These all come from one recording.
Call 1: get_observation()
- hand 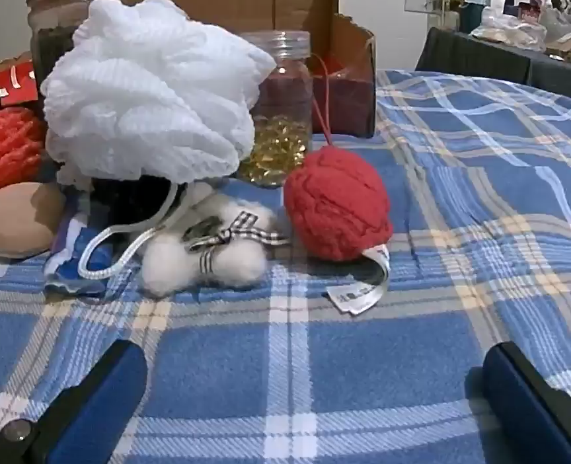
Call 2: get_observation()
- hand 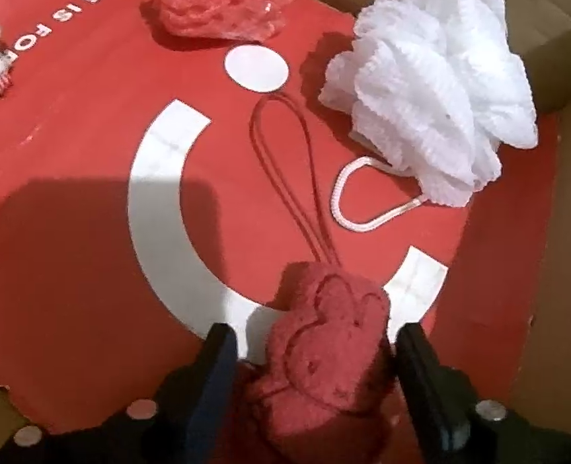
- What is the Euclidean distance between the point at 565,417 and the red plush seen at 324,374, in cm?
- Best guess: 7 cm.
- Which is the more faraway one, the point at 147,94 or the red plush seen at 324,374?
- The point at 147,94, it's more distant.
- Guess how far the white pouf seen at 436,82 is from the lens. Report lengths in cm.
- That's 14 cm.
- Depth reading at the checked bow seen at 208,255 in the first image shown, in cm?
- I'd say 14 cm.
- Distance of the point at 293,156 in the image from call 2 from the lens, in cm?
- 17 cm.
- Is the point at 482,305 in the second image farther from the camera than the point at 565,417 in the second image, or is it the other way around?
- The point at 482,305 in the second image is the farther one.
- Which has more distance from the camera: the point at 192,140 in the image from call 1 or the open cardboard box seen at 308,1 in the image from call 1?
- The open cardboard box seen at 308,1 in the image from call 1.
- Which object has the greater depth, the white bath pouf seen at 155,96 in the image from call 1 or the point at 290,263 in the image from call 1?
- the point at 290,263 in the image from call 1
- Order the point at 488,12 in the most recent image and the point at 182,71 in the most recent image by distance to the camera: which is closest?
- That's the point at 488,12 in the most recent image.
